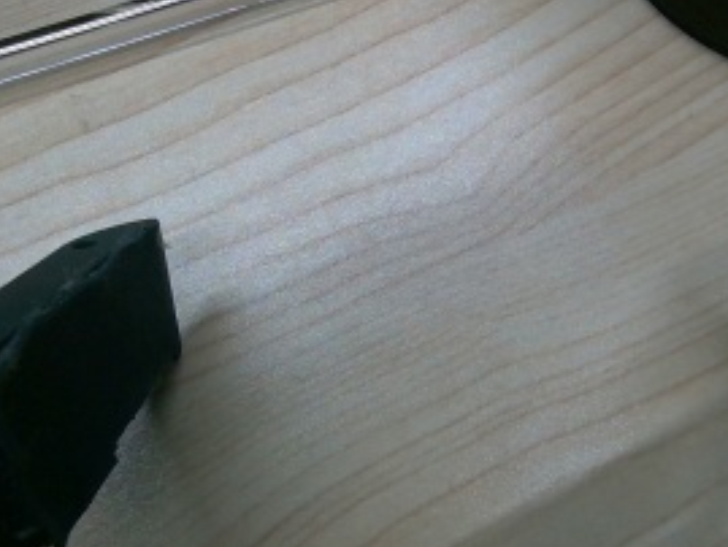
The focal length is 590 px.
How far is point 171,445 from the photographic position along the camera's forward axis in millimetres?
96

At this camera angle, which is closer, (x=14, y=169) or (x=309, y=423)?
(x=309, y=423)

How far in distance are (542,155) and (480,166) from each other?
0.041ft

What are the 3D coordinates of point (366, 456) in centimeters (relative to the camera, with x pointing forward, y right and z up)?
(9.3, 0.1, -2.8)

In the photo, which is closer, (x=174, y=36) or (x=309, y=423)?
(x=309, y=423)

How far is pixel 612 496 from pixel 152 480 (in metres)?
0.071

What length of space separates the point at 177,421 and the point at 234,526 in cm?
1.9

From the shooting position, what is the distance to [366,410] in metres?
0.095

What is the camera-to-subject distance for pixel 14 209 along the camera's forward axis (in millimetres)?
113

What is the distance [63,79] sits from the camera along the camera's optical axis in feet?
0.401

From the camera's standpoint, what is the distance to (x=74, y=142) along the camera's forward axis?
0.117m

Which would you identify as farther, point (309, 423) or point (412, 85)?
point (412, 85)

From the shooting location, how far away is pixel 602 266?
10.1 cm

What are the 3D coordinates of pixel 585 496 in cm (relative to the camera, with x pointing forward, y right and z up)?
(8.8, 3.4, -3.4)

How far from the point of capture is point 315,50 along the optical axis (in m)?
0.121

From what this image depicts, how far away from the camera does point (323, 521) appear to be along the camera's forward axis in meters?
0.090

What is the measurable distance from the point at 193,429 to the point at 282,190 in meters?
0.044

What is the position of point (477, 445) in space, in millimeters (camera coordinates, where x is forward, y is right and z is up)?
(92, 18, -27)

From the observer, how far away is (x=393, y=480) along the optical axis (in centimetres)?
9.1

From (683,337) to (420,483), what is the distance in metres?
0.050
